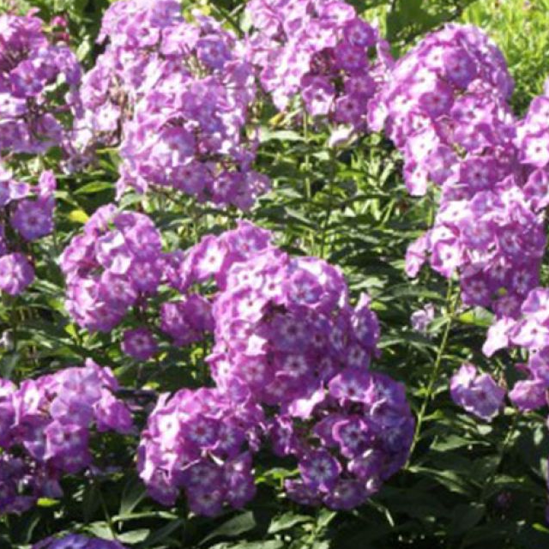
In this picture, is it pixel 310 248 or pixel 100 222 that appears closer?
pixel 100 222

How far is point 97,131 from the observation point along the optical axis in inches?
135

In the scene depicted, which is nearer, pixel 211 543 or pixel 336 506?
pixel 336 506

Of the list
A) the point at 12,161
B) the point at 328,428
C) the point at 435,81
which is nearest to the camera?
the point at 328,428

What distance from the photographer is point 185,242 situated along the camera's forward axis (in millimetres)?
3540

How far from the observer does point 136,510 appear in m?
2.99

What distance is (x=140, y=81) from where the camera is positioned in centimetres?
322

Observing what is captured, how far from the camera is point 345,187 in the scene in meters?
3.47

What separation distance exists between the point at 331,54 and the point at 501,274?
0.75 m

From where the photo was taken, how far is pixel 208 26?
3.29 meters

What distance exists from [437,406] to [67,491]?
78cm

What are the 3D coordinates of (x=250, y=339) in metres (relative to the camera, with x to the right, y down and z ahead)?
(-0.04, 0.10, 2.44)

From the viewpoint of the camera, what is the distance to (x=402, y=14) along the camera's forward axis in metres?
4.29

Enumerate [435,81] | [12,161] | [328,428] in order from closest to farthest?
1. [328,428]
2. [435,81]
3. [12,161]

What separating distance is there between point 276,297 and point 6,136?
998 millimetres

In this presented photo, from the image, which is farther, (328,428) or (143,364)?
(143,364)

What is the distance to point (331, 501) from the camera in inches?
101

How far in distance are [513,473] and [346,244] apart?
724 mm

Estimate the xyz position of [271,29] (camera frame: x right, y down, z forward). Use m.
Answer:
(-0.01, -0.53, 3.45)

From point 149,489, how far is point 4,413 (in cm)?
26

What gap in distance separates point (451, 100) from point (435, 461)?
0.67m

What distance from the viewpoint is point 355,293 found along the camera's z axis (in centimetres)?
327

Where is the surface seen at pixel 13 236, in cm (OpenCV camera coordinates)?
(-50, -7, 302)
